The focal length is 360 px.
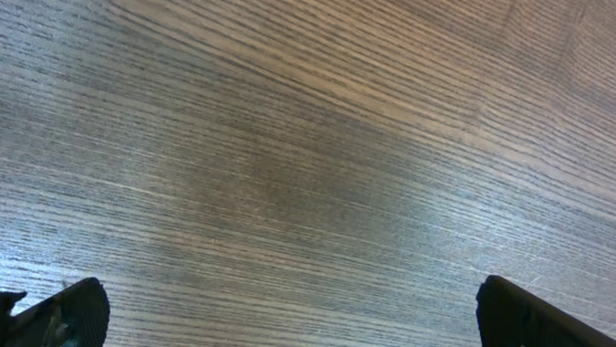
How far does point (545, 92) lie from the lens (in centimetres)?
17.6

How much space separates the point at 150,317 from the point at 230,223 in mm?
49

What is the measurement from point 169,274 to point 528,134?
176mm

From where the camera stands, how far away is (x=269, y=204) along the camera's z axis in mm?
147

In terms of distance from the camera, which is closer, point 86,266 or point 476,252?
point 86,266

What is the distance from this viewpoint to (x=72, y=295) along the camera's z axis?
78 millimetres

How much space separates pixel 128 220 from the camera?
0.436 ft

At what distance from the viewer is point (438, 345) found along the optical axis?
17.9 centimetres

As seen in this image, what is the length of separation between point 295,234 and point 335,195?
24 mm

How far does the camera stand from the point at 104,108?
126mm

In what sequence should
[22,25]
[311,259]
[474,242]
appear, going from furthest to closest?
[474,242]
[311,259]
[22,25]

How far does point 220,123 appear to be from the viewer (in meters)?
0.137

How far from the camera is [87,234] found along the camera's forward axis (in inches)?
5.10

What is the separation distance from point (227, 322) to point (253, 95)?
0.308ft

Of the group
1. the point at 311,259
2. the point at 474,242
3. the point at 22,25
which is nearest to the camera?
the point at 22,25

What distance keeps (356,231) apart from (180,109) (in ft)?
0.291

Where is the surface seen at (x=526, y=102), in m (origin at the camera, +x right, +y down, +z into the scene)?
(0.105, -0.034, 0.174)

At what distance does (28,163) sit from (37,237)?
2.7cm

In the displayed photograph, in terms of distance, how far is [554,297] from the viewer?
0.195 metres

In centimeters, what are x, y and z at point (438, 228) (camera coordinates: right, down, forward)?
(6.1, 2.6, 17.0)

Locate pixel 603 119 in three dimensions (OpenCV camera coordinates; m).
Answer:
(0.152, -0.028, 0.188)

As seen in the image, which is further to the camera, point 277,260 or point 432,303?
point 432,303

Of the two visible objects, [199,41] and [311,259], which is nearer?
[199,41]
